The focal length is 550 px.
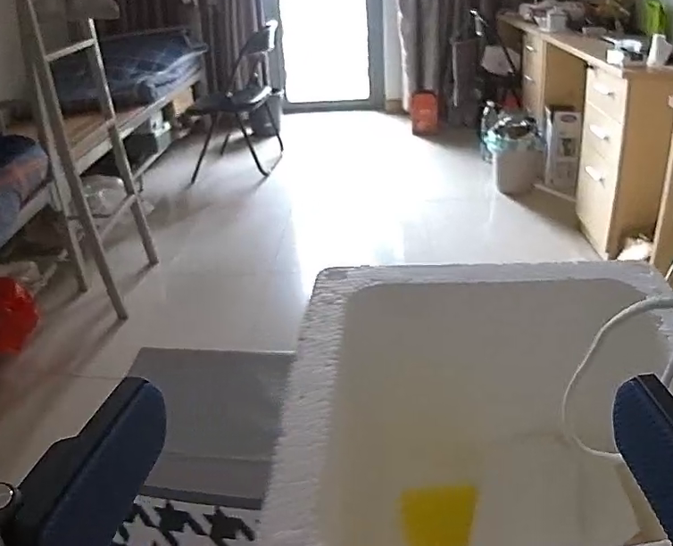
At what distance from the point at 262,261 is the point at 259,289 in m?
0.187

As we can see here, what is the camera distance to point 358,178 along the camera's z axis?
2.743 m

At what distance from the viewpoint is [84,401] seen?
4.784 feet

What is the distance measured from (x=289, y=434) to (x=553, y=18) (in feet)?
8.882

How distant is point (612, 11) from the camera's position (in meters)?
2.273

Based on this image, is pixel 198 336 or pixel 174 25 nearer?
pixel 198 336

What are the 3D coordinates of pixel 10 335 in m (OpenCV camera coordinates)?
(-1.026, 0.217, 1.505)

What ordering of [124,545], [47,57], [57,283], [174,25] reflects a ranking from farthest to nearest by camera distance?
[174,25], [57,283], [47,57], [124,545]

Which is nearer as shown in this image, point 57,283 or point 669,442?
point 669,442

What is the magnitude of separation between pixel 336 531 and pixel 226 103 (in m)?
2.861

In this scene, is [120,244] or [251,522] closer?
[251,522]

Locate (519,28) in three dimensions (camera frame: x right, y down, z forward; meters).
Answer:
(1.037, -1.393, 2.796)

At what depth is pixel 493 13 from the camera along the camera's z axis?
321.8 centimetres

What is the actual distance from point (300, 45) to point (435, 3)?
0.982 meters

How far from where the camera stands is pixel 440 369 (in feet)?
0.886

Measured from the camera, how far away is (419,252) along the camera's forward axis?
6.876 feet

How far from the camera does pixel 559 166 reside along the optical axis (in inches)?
92.94

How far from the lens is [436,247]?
6.946 feet

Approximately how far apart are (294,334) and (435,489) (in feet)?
4.678

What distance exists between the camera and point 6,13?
252.8 centimetres

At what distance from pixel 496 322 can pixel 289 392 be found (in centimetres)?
11.2

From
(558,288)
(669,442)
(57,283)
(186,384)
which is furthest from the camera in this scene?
(57,283)

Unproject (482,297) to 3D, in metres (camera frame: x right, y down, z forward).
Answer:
(0.069, 0.012, 0.255)
